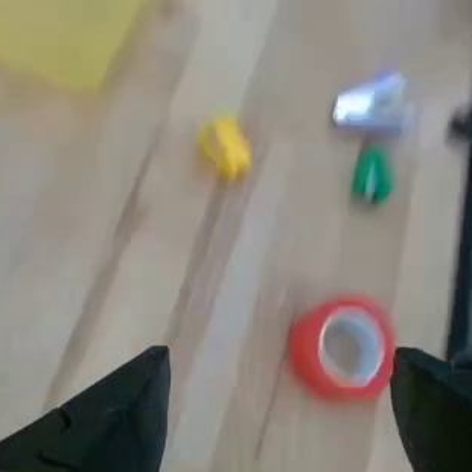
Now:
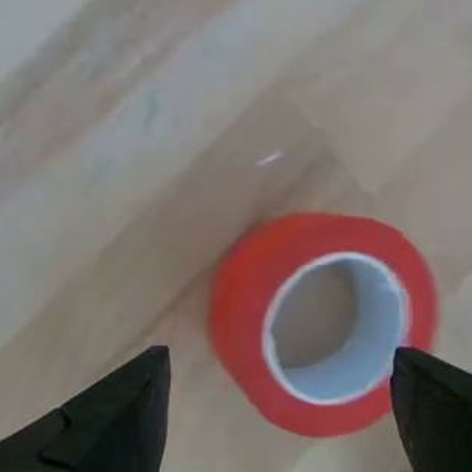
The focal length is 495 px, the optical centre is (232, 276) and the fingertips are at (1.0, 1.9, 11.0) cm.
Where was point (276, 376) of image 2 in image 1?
[335, 380]
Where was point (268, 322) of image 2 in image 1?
[320, 358]
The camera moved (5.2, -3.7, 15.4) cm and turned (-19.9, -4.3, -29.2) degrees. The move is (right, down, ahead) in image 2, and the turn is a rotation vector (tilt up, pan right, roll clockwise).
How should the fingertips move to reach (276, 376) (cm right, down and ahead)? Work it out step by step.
In image 1: (335, 380)
Lens distortion: small
Corrected for the turn = (335, 380) rotated by (19.9, 4.3, 29.2) degrees = (349, 260)
Shift in y = 260 - 376 = -116 px
Pixels from centre = 260 - 276 = -16 px
Depth = (focal length · move down - pixels from centre · move ahead) / shift = (495 · (-3.7) - (-16) · 15.4) / (-116) = (-1831.5 - (-246.4)) / (-116) = -1585.1 / (-116) = 13.7 cm
Right of the camera = (x - centre x) · depth / focal length = (276 - 232) · 13.7 / 495 = 1.2 cm
Down from the camera = (y - centre y) · depth / focal length = (376 - 276) · 13.7 / 495 = 2.8 cm
Offset = (right, down, depth) - fingertips = (1.2, 2.8, 13.7) - (1.0, 1.9, 11.0) = (0.2, 0.9, 2.7) cm
Would the fingertips close on that exact spot? no
